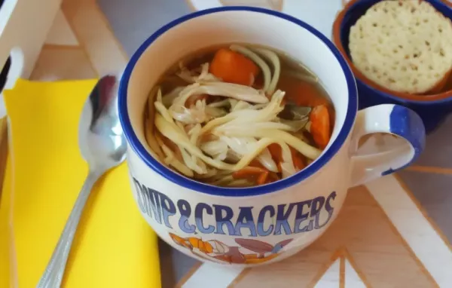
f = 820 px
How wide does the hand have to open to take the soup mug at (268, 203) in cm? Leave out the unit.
11.5
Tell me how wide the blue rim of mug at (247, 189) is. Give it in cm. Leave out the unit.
10.2
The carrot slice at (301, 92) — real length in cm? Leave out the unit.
2.8
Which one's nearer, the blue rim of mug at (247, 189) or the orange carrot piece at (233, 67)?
blue rim of mug
